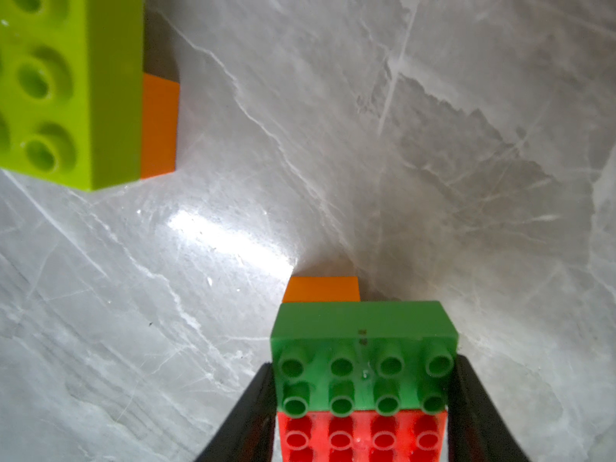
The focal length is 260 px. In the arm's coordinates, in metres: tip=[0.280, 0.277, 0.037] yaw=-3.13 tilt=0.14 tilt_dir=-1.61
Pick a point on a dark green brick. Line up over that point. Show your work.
Dark green brick: pixel (357, 328)
Where the gripper would land: (342, 377)
Error right in the picture ≈ 0.005 m
Error up in the picture ≈ 0.020 m
Picture right, in the arm's axes = (cos(yaw), sin(yaw)) = (cos(-3.13), sin(-3.13)) = (-1.000, -0.012)
Picture up, in the arm's axes = (-sin(yaw), cos(yaw)) = (0.012, -1.000)
Move = error right · picture right + error up · picture up = 0.005 · (-1.000, -0.012) + 0.020 · (0.012, -1.000) = (-0.005, -0.020) m
Goal = tip + move = (0.280, 0.277) + (-0.005, -0.020) = (0.275, 0.257) m
Length of the move = √((-0.005)² + (-0.020)²) = 0.021 m
Lined up before moving (within 0.02 m)? 0.021 ≥ 0.02, so no
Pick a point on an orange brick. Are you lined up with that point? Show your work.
Orange brick: pixel (320, 289)
Where the gripper would land: (342, 377)
Error right in the picture ≈ -0.010 m
Error up in the picture ≈ 0.019 m
Picture right, in the arm's axes = (cos(yaw), sin(yaw)) = (cos(-3.13), sin(-3.13)) = (-1.000, -0.012)
Picture up, in the arm's axes = (-sin(yaw), cos(yaw)) = (0.012, -1.000)
Move = error right · picture right + error up · picture up = -0.010 · (-1.000, -0.012) + 0.019 · (0.012, -1.000) = (0.010, -0.019) m
Goal = tip + move = (0.280, 0.277) + (0.010, -0.019) = (0.290, 0.258) m
Length of the move = √(0.010² + (-0.019)²) = 0.021 m
Lined up (within 0.02 m)? 0.021 ≥ 0.02, so no
